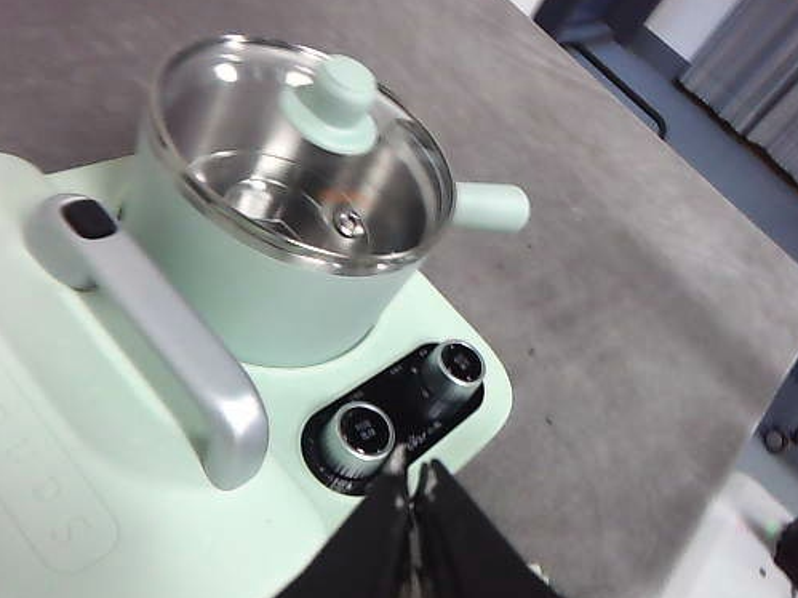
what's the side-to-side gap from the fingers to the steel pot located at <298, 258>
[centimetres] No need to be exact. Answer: 5 centimetres to the left
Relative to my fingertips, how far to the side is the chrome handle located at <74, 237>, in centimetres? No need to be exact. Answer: 14 centimetres to the left
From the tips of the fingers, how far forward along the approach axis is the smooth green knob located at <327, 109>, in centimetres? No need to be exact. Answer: 24 centimetres
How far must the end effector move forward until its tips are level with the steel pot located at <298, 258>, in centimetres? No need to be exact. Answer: 20 centimetres
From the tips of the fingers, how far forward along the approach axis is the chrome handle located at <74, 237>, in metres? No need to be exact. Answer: 0.18 metres
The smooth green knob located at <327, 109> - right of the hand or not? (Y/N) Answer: N
